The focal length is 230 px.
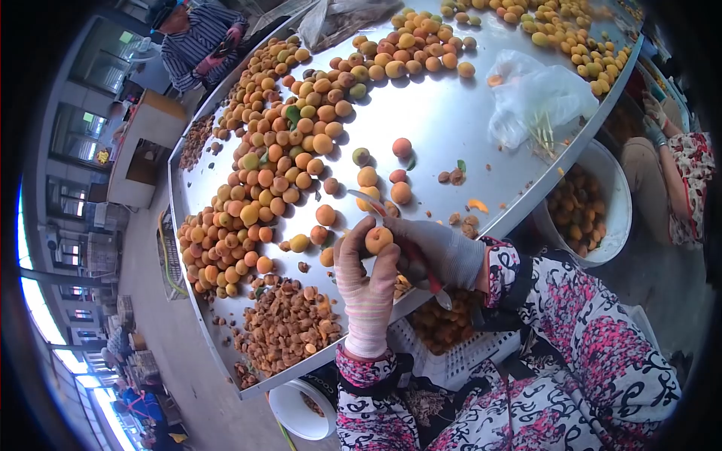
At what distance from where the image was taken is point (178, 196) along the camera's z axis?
2.328 feet

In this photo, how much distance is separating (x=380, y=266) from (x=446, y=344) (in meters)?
0.60

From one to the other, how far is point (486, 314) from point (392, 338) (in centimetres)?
36.0

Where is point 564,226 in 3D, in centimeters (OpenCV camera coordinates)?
(49.9, -1.0, 44.1)

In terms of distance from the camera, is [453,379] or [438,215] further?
[453,379]

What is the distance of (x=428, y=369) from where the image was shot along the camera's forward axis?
0.58 m

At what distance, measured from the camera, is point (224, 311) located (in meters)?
0.55

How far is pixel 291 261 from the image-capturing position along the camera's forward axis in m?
0.48

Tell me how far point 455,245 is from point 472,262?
1.16 inches

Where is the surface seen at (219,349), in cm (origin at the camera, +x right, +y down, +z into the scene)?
(-46.1, 36.2, 52.2)

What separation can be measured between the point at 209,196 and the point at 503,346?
38.80 inches

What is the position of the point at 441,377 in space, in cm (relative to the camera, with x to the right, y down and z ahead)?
(19.8, 41.3, 53.5)

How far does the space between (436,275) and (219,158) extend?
77.2cm

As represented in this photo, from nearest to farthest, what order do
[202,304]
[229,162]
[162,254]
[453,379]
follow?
[453,379]
[202,304]
[229,162]
[162,254]

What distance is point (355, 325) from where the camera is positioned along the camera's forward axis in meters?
0.26

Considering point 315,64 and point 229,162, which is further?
point 229,162

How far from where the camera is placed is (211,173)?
647 mm

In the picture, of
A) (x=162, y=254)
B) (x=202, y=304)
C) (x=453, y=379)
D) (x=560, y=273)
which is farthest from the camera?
(x=162, y=254)

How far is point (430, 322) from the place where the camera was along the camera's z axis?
686 mm

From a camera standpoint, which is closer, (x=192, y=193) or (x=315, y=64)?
(x=315, y=64)

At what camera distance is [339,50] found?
54.0cm

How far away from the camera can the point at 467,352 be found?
57.7 centimetres

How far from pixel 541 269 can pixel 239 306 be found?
2.132ft
